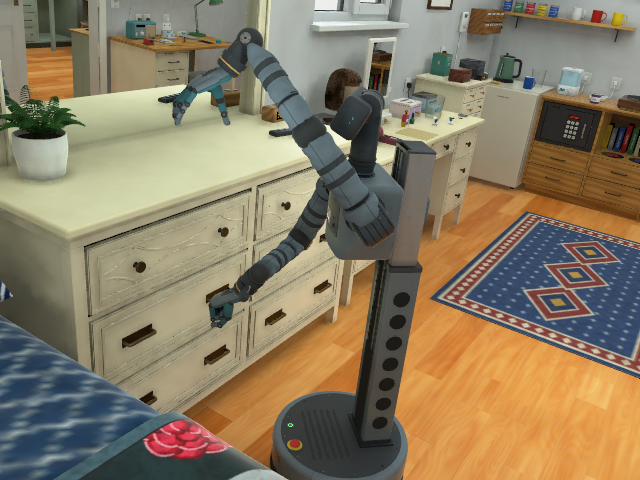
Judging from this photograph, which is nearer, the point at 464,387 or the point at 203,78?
the point at 203,78

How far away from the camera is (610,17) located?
16.423 ft

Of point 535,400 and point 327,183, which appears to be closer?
point 327,183

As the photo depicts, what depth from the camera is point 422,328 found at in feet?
10.038

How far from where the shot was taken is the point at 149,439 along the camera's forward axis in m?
1.119

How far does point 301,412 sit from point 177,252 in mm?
689

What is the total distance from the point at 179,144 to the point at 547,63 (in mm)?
4201

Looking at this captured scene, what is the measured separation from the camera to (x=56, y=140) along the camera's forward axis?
1736 mm

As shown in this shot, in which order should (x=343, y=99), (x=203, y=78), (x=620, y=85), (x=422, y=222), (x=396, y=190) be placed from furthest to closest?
(x=620, y=85)
(x=343, y=99)
(x=422, y=222)
(x=396, y=190)
(x=203, y=78)

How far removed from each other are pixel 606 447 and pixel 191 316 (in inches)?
66.50

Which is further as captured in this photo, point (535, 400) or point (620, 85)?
point (620, 85)

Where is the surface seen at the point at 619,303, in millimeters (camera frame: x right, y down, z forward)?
(1738, 368, 3526)

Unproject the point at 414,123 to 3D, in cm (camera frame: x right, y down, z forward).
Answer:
(58.7, -72.3, 377.4)

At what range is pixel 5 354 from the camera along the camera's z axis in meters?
1.334

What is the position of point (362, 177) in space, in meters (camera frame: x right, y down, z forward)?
(0.111, -0.163, 1.585)

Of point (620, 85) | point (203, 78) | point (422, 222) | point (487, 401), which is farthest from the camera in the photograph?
point (620, 85)

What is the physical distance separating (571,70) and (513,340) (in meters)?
2.937

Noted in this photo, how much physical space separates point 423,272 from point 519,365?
3.102 feet

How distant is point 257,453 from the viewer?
7.111 feet

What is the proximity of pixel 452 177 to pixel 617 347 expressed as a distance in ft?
4.817

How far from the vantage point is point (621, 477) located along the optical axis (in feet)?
7.360

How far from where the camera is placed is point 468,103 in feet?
14.196

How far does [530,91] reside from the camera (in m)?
5.011
